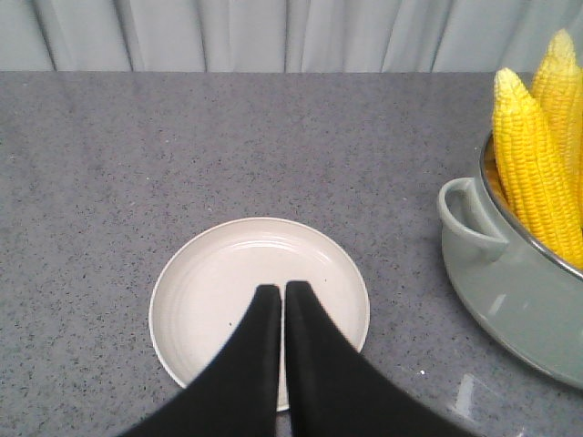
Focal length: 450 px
Relative to my fingers, the white plate at (210,274) is on my left.
To be level with the white plate at (210,274), the gripper must still advance 283 mm.
